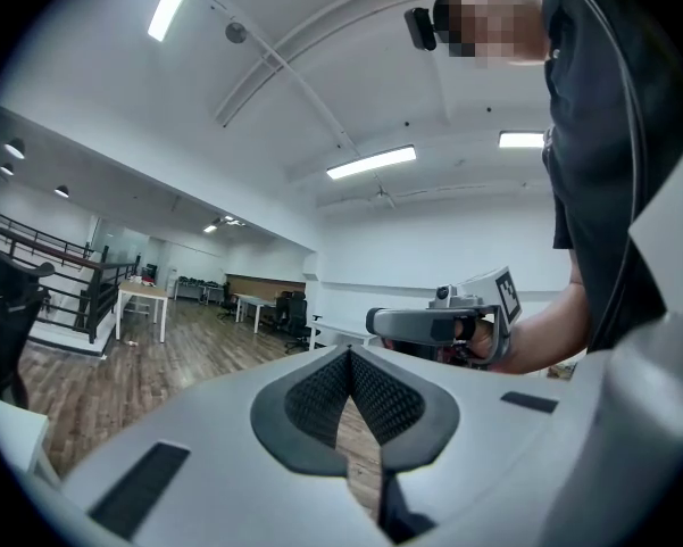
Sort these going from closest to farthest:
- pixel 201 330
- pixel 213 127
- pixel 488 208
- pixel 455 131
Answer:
pixel 455 131 < pixel 213 127 < pixel 488 208 < pixel 201 330

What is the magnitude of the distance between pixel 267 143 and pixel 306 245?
2069 millimetres

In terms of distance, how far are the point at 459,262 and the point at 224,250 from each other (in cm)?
785.0

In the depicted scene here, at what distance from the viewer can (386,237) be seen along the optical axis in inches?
125.29

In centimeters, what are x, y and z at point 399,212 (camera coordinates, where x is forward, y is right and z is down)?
(312.0, 114.2, -120.5)

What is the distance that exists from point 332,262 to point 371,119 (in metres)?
2.73

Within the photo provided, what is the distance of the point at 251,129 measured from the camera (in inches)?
77.70

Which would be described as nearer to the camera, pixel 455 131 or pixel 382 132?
pixel 455 131

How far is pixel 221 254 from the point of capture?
621.5cm

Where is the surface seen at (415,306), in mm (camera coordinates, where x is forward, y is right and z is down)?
(2797, 1275, 584)

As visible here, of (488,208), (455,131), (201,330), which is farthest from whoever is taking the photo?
(201,330)

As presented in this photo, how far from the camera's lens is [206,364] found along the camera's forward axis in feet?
6.04

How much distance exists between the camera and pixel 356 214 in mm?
3615

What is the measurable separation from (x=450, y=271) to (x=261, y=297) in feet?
16.20

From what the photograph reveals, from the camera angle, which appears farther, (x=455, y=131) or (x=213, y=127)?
(x=213, y=127)

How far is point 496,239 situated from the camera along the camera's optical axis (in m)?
2.19

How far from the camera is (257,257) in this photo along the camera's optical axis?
5394 mm

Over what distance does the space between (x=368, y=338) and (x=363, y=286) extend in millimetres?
1347

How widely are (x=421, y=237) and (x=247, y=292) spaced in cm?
545.3

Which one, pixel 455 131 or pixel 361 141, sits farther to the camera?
pixel 361 141

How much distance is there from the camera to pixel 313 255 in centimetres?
387.4

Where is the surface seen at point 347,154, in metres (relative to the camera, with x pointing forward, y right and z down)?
(2.363, 0.083, -1.908)

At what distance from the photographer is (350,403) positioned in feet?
5.52
